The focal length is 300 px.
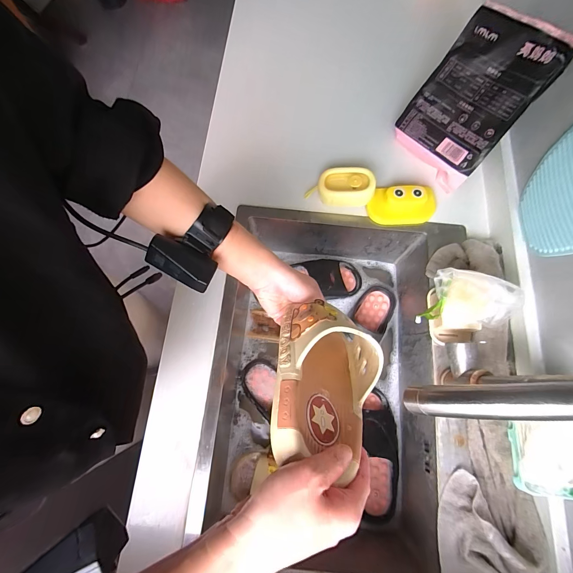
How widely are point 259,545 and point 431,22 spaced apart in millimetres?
1235

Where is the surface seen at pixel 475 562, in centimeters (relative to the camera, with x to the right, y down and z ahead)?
(25.7, 37.5, 41.1)

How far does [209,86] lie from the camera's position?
1.654m

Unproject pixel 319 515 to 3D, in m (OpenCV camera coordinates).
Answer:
(0.021, 0.145, 0.192)

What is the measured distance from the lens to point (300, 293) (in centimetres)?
36.3

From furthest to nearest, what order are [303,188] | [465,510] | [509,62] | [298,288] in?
[303,188], [509,62], [465,510], [298,288]

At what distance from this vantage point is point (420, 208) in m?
0.562

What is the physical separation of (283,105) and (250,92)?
154 mm

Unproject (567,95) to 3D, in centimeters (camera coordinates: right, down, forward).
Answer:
(42.3, -28.7, 45.6)

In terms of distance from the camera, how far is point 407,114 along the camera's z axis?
0.603m

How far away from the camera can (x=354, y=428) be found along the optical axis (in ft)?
0.889

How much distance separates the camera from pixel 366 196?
0.558 m

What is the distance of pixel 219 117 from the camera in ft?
4.669

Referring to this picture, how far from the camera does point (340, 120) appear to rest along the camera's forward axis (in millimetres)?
1252

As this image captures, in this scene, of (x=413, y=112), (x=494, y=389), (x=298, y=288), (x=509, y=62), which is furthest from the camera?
(x=413, y=112)

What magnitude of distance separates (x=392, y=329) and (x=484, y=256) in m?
0.234

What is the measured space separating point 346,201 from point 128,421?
1.615 ft

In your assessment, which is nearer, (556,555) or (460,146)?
(556,555)

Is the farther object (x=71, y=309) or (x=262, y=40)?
(x=262, y=40)

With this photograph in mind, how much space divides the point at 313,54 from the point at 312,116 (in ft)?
0.761

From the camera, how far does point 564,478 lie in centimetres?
34.5

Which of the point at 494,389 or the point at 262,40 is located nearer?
the point at 494,389

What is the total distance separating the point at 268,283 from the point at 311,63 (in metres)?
1.127
